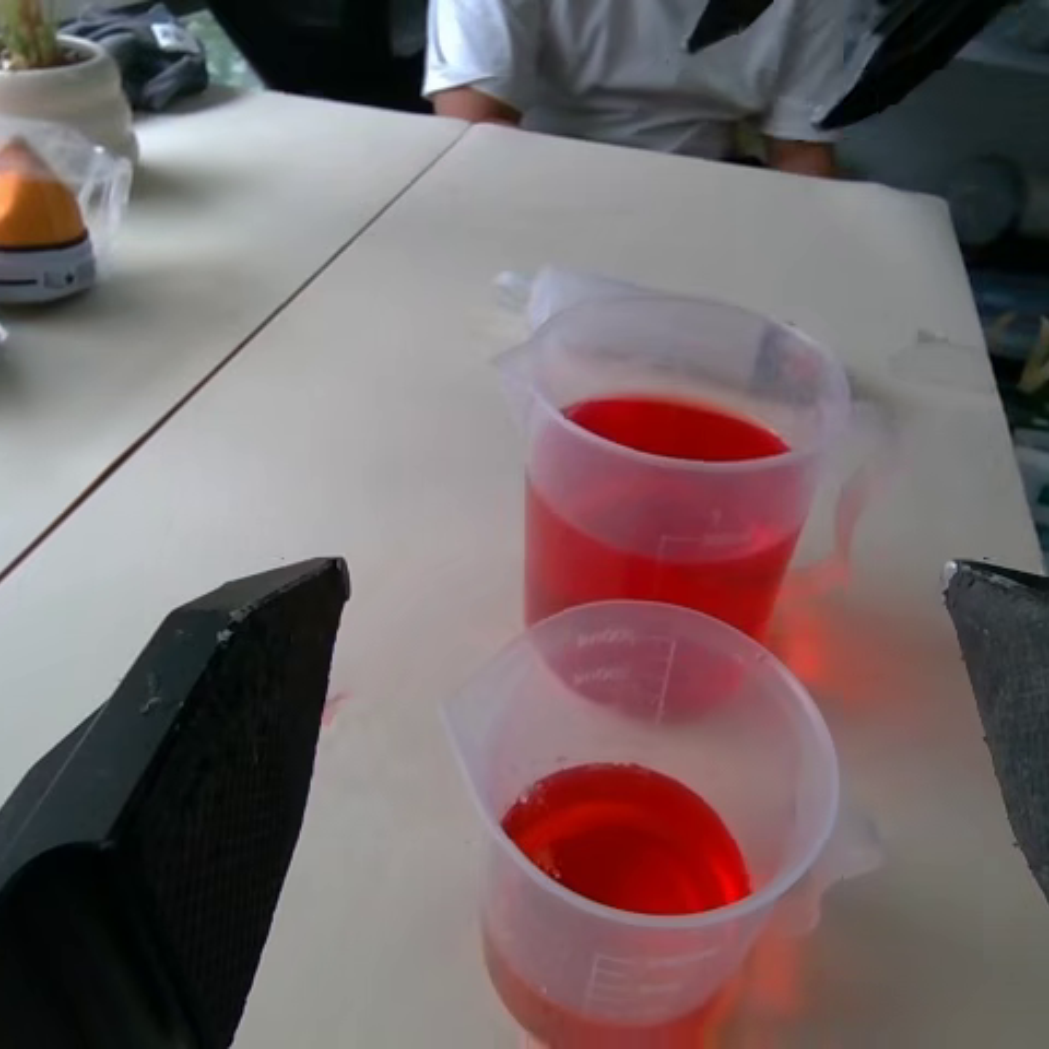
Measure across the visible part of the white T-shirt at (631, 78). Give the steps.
Actual size ≈ 46.4 cm
Edges: (425, 78), (833, 78)
Apparent size = 833 - 425 = 408 px
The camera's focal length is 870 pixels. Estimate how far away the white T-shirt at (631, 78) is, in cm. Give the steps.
Depth = focal length * actual size / apparent size = 870 * 46.4 / 408 = 98.9 cm
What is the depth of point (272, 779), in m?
0.078
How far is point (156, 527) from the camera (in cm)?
31.5
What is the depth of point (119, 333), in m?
0.416
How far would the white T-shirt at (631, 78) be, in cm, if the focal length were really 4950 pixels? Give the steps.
Depth = focal length * actual size / apparent size = 4950 * 46.4 / 408 = 562.9 cm
